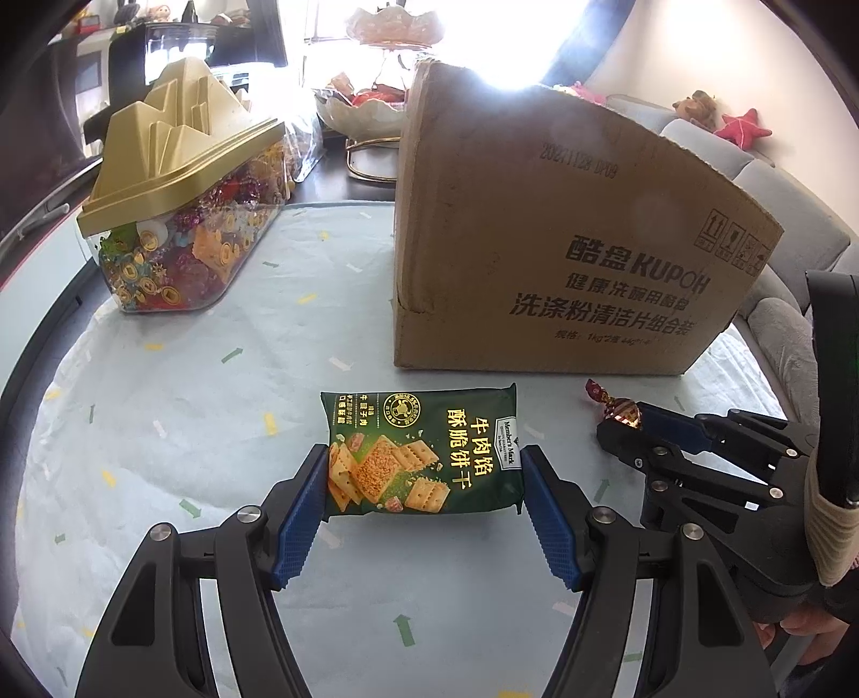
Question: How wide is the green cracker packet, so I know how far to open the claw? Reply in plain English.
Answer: Just about 1.7 inches.

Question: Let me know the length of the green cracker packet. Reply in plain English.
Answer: I'd say 2.6 inches.

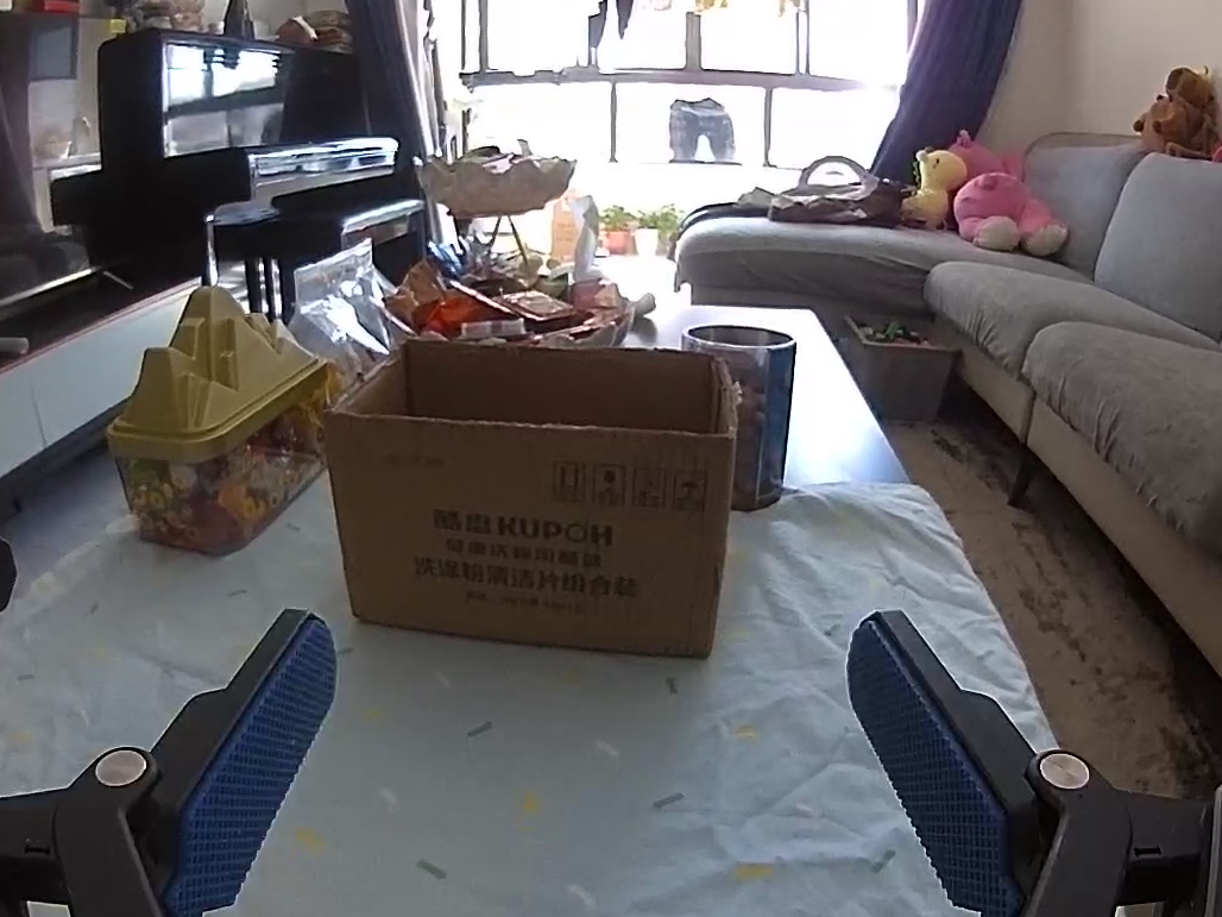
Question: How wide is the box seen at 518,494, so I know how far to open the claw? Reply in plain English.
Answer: Just about 8.9 inches.

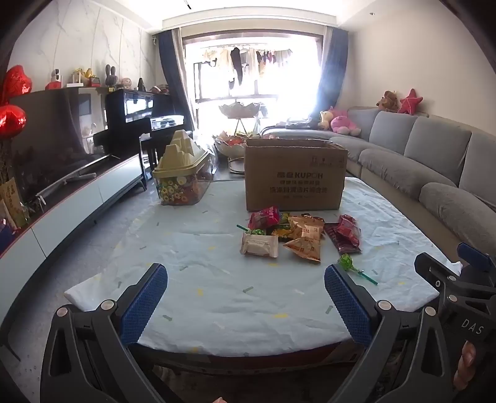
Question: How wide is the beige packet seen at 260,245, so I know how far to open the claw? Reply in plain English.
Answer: Just about 1.3 inches.

